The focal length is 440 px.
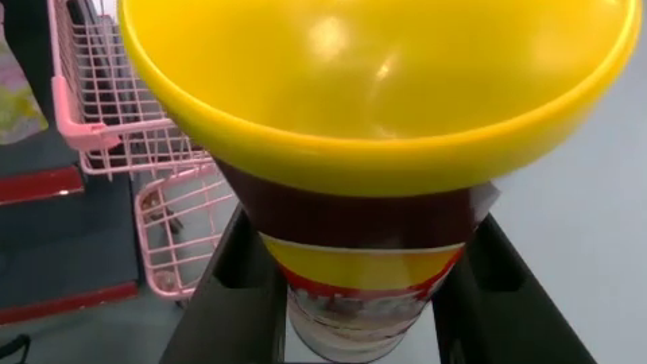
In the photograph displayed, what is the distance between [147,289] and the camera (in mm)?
1014

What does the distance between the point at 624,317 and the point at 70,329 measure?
54.70 inches

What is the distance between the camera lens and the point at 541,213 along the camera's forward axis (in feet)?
4.431

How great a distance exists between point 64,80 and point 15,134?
255 mm

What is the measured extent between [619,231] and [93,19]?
148.6 cm

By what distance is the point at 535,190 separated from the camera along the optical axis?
1384mm

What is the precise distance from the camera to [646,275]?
4.290 feet

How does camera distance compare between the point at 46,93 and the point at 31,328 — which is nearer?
the point at 46,93

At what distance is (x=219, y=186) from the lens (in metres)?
1.173

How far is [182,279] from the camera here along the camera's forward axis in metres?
0.987

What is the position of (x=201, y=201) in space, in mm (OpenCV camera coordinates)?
(-321, 52, 1154)

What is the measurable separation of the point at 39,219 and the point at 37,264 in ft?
0.338

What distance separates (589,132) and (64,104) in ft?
5.281

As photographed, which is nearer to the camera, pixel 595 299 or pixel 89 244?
pixel 89 244

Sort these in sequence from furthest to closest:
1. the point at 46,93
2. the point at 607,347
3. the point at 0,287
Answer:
the point at 607,347, the point at 0,287, the point at 46,93

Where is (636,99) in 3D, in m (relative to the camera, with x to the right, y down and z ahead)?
(1.157, -0.308, 1.664)

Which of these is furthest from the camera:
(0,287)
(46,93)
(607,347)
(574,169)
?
(574,169)

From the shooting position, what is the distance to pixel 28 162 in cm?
61.9

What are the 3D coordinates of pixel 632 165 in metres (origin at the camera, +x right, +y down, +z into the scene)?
(1.029, -0.057, 1.504)

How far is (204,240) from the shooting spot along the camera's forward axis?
107.0cm

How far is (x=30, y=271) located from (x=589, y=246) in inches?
57.15

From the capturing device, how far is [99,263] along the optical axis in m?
0.945

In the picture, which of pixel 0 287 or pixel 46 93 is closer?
pixel 46 93
